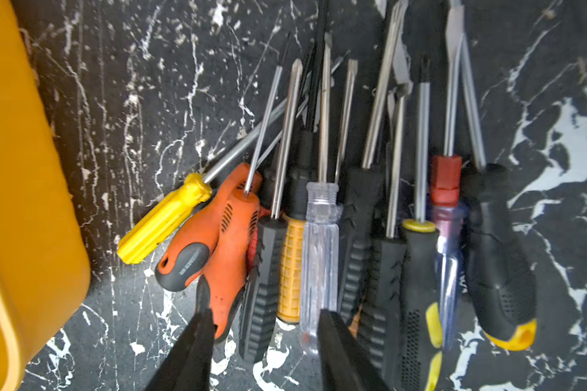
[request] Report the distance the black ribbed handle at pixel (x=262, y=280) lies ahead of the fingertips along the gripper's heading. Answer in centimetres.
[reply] 3.9 cm
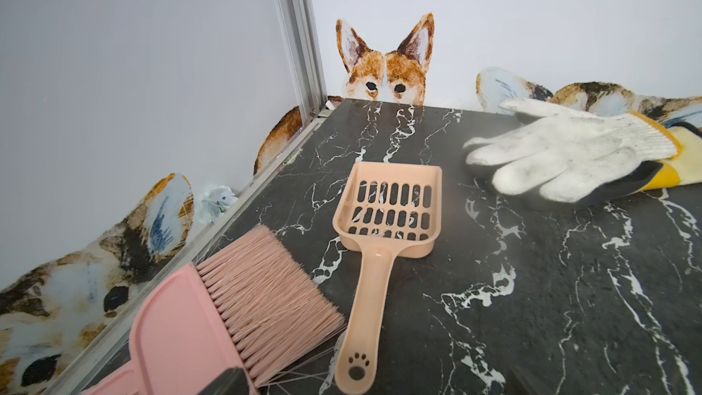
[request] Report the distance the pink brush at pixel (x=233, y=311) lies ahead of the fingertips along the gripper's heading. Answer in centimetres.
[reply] 8.2 cm
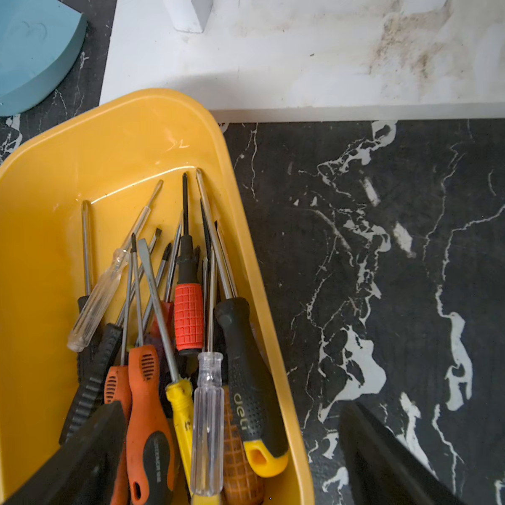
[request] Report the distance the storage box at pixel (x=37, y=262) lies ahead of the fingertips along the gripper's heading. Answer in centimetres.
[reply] 12.0 cm
